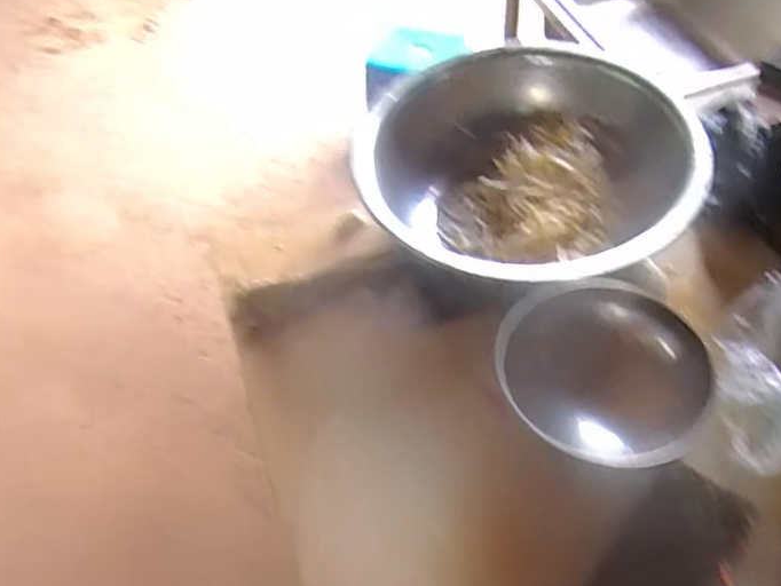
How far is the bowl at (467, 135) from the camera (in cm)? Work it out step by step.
Edge pixels: (349, 163), (714, 163)
Real size: about 41.0 cm
Size in pixels = 714 - 349 = 365 px
Focal length: about 650 px
Depth = focal length * real size / size in pixels = 650 * 41.0 / 365 = 73.0 cm
